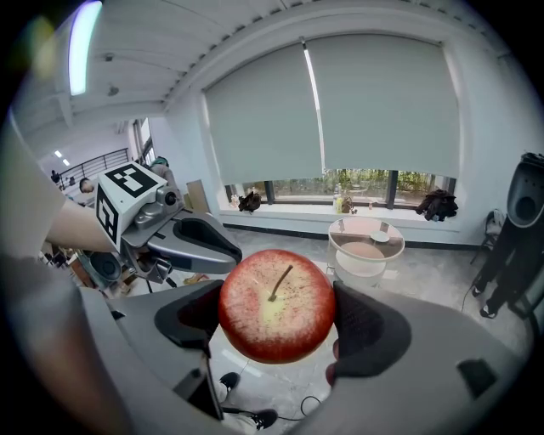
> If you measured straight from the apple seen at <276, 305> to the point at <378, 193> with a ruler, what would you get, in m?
Roughly 2.034 meters.
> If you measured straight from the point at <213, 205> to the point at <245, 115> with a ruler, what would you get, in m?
Roughly 1.708 meters.
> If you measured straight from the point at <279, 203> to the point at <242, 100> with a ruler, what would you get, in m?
Roughly 1.723 meters.
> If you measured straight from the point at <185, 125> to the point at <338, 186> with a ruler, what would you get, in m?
Roughly 2.949 meters.
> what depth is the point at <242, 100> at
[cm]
Roughly 148.7 centimeters.
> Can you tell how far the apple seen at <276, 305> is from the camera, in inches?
Roughly 2.4 inches.
